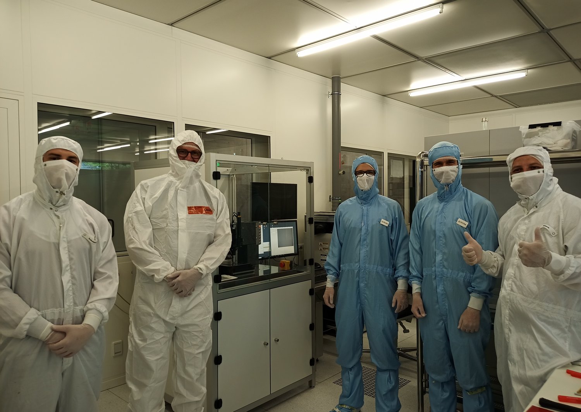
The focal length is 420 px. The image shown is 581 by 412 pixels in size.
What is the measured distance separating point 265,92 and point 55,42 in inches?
75.7

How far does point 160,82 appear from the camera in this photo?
10.8 feet

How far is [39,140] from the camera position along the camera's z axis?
2.71m

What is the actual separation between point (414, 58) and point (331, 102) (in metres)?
1.03

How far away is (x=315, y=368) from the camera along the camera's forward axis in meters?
3.19

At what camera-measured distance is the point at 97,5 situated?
2.92 m

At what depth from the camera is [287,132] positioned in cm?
440

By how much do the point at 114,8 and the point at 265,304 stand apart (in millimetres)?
2340

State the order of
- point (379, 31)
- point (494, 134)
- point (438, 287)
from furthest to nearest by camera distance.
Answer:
point (379, 31) → point (494, 134) → point (438, 287)

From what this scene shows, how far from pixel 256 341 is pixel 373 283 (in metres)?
0.85

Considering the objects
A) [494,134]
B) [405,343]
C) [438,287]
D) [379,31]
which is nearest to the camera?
[438,287]

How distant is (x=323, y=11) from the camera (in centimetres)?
312

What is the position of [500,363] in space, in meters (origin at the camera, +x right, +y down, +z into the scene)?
(1.02, 0.76, 2.04)

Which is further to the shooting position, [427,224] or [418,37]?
[418,37]

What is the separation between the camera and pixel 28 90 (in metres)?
2.63

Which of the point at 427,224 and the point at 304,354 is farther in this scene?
the point at 304,354

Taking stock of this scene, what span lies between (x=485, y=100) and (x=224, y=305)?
512cm

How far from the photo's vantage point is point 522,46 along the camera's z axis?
3.85m

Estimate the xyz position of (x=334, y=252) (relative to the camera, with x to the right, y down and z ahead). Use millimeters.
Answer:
(301, 317, 2875)

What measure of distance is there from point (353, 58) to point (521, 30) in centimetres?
144

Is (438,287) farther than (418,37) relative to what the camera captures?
No

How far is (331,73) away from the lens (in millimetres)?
4684

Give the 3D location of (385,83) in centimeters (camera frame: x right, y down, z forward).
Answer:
(114, -147, 507)
